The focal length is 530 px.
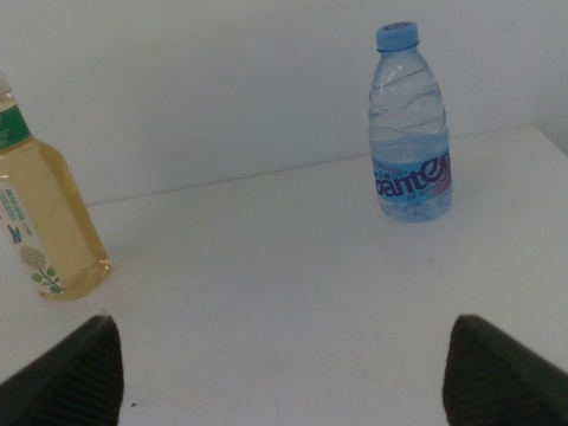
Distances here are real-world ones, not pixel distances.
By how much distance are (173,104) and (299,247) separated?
9.45 inches

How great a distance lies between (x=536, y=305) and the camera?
1.166 ft

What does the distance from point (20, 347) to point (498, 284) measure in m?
0.37

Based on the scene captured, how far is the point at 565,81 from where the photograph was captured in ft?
1.90

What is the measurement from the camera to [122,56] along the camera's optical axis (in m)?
0.57

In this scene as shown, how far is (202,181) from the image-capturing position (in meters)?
0.64

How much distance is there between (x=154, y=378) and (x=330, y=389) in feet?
0.40

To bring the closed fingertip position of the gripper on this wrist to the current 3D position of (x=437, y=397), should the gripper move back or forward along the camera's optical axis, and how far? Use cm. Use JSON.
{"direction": "forward", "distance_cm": 18.7}

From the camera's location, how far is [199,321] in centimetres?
41.0

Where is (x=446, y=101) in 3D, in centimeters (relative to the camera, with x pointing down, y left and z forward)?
(-12.0, -17.4, 59.0)

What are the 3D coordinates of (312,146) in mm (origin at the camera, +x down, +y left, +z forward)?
(-77, -33, 619)

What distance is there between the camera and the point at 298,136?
0.61 m

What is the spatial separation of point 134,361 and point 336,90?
356 mm

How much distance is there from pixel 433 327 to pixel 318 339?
75 millimetres

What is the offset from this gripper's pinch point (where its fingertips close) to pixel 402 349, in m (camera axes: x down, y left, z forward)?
(0.053, -0.075, 0.224)

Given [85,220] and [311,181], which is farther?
[311,181]

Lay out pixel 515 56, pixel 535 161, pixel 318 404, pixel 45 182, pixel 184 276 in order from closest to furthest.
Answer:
pixel 318 404 → pixel 45 182 → pixel 184 276 → pixel 535 161 → pixel 515 56

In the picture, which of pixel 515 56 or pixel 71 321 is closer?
pixel 71 321

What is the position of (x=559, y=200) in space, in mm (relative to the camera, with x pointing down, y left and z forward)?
(-10, -227, 460)

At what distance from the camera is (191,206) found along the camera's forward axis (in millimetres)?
599

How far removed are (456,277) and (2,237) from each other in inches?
20.73

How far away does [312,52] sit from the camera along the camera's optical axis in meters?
0.57

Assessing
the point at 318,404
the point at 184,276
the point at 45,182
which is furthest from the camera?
the point at 184,276

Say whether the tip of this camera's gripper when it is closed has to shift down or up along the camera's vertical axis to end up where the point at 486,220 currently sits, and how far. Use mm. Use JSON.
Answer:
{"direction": "up", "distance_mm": 26}

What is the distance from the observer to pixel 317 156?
24.58 inches

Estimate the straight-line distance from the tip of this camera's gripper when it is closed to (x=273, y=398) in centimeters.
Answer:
22.2

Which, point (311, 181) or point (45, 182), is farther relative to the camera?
point (311, 181)
